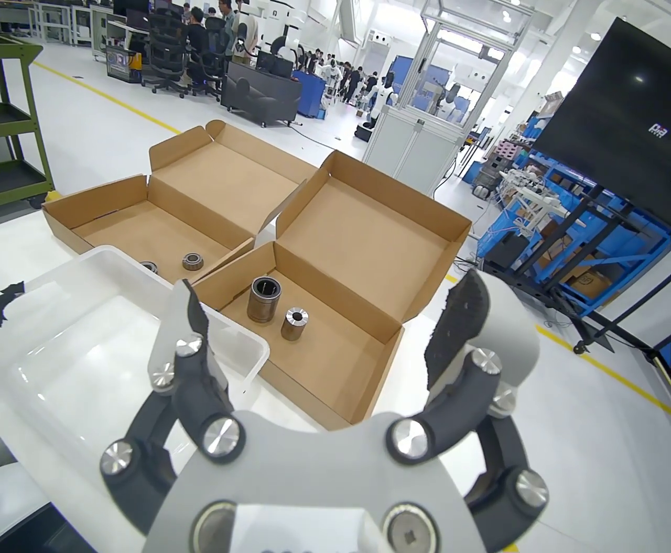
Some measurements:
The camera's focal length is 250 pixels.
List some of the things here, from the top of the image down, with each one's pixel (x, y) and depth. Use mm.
black flat-screen monitor: [120, 7]; 2592 mm
black flat-screen monitor: [136, 19]; 2604 mm
white humanoid robot: [281, 23]; 2728 mm
black office chair: [167, 49]; 2671 mm
black office chair: [206, 72]; 3148 mm
white humanoid robot: [329, 73]; 5183 mm
white humanoid robot: [384, 91]; 4031 mm
open cardboard box: [207, 196]; 558 mm
open cardboard box: [357, 253]; 505 mm
metal bearing: [193, 261]; 484 mm
metal cylinder: [265, 291]; 447 mm
metal cylinder: [296, 319]; 434 mm
translucent plastic bin: [75, 348]; 331 mm

